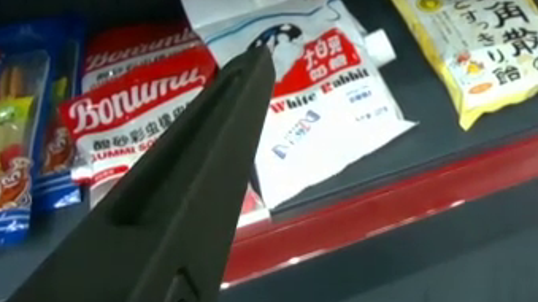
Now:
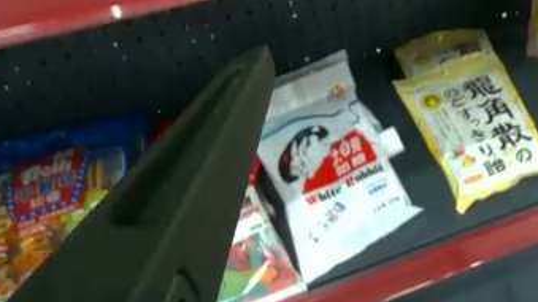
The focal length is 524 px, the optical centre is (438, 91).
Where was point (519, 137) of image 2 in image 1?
[536, 44]
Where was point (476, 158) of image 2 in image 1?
[485, 64]
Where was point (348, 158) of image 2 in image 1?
[325, 60]
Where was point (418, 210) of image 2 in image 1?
[411, 124]
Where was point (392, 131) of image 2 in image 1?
[381, 34]
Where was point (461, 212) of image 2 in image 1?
[465, 127]
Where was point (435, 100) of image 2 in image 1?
[434, 2]
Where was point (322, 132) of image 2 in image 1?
[294, 31]
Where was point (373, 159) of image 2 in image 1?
[356, 62]
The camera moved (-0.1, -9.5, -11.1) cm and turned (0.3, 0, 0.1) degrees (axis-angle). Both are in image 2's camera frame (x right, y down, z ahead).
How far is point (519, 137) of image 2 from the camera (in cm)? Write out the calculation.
Same point in image 1: (536, 44)
Lens distortion: small
Corrected for the turn = (536, 44) rotated by (-0.3, 0, -0.1) degrees = (536, 47)
Shift in y = 47 - 137 = -90 px
Pixels from centre = 47 - 91 = -44 px
Depth = (focal length × move down - pixels from centre × move ahead) / shift = (524 × (-9.5) - (-44) × (-11.1)) / (-90) = (-4978 - 488.4) / (-90) = -5466.4 / (-90) = 60.7 cm
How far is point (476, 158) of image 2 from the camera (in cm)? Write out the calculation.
Same point in image 1: (485, 64)
Lens distortion: small
Corrected for the turn = (485, 64) rotated by (-0.3, 0, -0.1) degrees = (485, 67)
Shift in y = 67 - 158 = -91 px
Pixels from centre = 67 - 91 = -24 px
Depth = (focal length × move down - pixels from centre × move ahead) / shift = (524 × (-9.5) - (-24) × (-11.1)) / (-91) = (-4978 - 266.4) / (-91) = -5244.4 / (-91) = 57.6 cm
